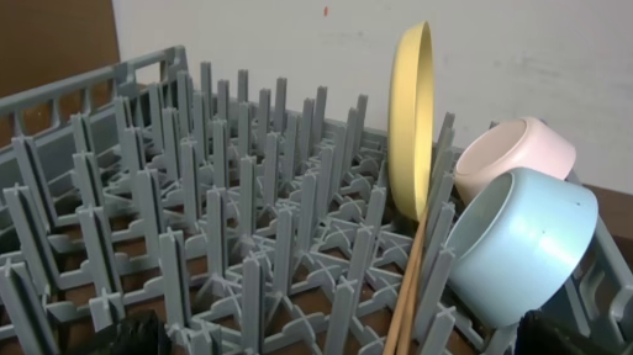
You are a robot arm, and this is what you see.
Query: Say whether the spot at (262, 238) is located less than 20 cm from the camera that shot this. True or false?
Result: false
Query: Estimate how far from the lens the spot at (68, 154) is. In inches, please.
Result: About 16.1 in.
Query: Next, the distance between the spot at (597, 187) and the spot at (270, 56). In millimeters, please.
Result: Straight line: 514 mm.
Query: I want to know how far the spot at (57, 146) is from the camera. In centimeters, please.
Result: 39.6 cm, roughly.
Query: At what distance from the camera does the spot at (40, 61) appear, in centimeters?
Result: I'd estimate 56.0 cm.
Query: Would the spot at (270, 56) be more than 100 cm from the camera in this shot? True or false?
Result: false
